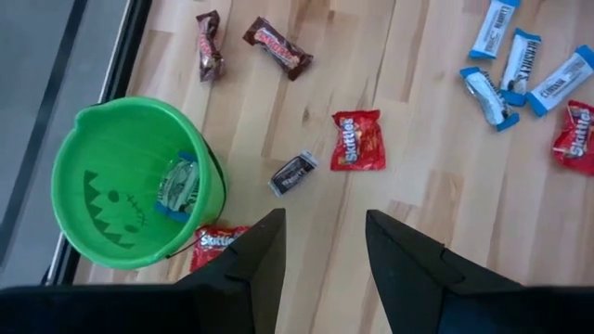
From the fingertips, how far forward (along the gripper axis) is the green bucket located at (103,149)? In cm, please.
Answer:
22.5 cm
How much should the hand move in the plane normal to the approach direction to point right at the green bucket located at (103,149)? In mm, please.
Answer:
Left by 231 mm and down by 38 mm
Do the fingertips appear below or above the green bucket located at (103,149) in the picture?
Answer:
Below
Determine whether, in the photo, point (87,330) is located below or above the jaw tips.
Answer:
Below
